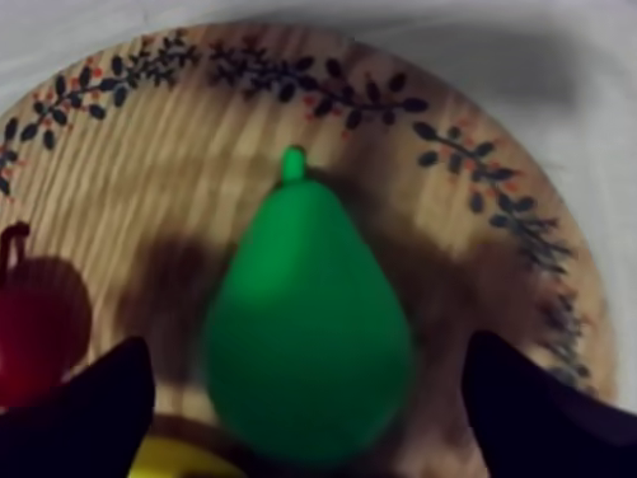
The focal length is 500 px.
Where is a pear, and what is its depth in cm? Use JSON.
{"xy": [309, 365], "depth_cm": 12.5}
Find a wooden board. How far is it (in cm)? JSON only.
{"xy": [125, 159], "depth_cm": 16.4}
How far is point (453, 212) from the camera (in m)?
0.166
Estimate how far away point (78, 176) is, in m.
0.164
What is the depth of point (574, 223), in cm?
16.3
